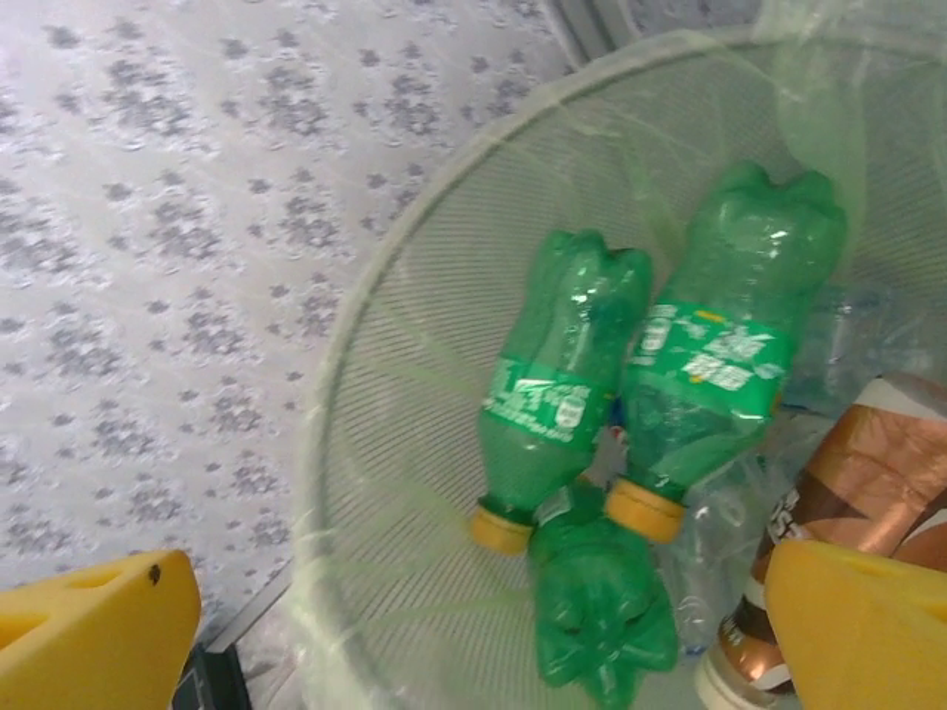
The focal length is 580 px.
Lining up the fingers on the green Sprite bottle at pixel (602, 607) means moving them 4.9cm right and 11.1cm down.
